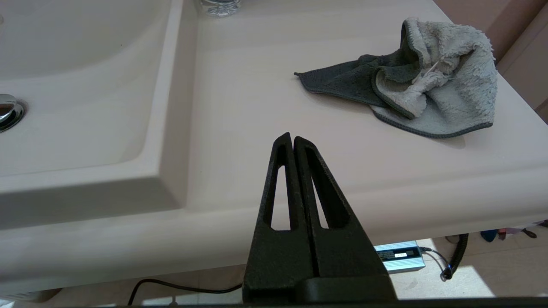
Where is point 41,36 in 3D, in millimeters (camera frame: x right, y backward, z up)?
(-346, -408, 177)

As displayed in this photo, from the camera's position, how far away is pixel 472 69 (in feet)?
0.85

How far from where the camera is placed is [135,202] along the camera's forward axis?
0.771 ft

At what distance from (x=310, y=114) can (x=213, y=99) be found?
0.12 metres

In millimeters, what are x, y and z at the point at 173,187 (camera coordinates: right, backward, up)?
(-84, -231, -27)

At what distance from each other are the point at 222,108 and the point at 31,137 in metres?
0.28

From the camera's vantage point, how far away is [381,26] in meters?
0.40

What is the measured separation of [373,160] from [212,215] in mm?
162

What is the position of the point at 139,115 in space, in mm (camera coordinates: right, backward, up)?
(-167, -342, 49)

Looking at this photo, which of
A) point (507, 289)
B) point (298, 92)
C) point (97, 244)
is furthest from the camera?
point (507, 289)

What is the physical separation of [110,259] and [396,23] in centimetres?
45.8

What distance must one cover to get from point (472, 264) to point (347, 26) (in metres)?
1.02

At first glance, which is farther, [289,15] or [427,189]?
[289,15]

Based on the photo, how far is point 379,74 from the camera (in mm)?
304

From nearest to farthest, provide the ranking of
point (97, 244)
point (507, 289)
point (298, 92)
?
1. point (97, 244)
2. point (298, 92)
3. point (507, 289)

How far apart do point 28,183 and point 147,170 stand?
94mm

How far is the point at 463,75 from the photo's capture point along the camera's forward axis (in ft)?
0.87

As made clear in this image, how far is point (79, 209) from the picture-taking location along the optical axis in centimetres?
23.6

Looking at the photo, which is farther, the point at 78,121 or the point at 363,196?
the point at 78,121

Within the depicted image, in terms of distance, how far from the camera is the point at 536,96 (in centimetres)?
64.0

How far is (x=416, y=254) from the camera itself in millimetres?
962

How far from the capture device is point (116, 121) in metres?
0.35
